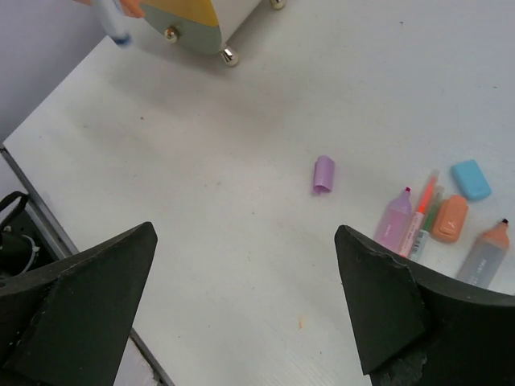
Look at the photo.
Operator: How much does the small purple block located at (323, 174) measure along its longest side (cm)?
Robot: 4 centimetres
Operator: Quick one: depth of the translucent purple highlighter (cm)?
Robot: 32 centimetres
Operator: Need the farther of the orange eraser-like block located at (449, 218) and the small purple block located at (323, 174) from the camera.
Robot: the small purple block
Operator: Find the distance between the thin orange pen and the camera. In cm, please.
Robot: 33 centimetres
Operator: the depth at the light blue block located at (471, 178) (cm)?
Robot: 31 centimetres
